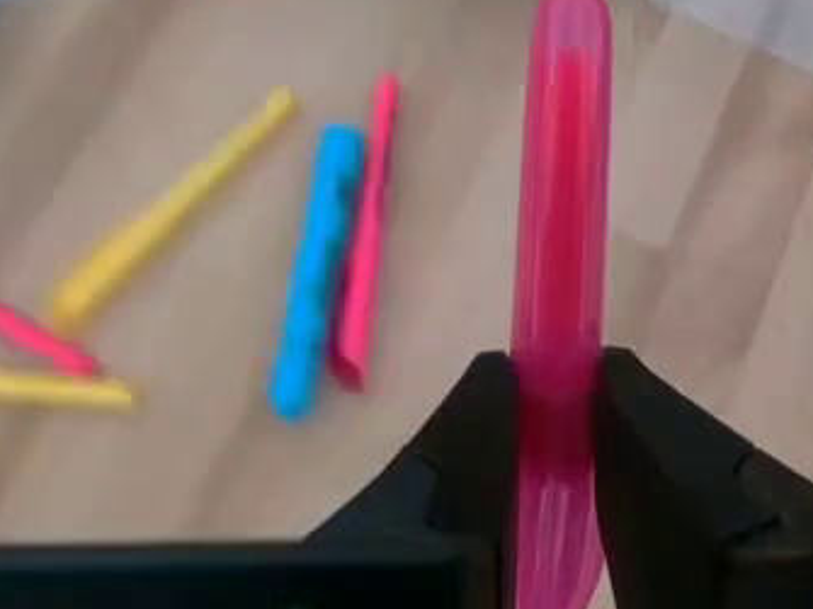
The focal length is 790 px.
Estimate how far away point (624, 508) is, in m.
0.085
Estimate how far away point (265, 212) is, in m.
0.335
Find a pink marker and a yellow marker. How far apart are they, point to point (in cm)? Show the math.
Pink marker: pixel (559, 287), depth ~ 9.8 cm
Yellow marker: pixel (132, 246), depth ~ 31.8 cm
Gap across the image ~ 15.3 cm
Depth gap = 31.8 - 9.8 = 22.0 cm
Straight-line distance = sqrt(gap across the image**2 + depth gap**2) = sqrt(15.3**2 + 22.0**2) = 26.8 cm
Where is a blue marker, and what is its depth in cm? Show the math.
Position in the image: (343, 149)
Edges: (288, 418), (347, 128)
Apparent span = sqrt((347 - 288)**2 + (418 - 128)**2) = 296 px
Actual span ~ 12.0 cm
Depth = focal length * actual span / apparent span = 790 * 12.0 / 296 = 32.0 cm
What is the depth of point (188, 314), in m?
0.323
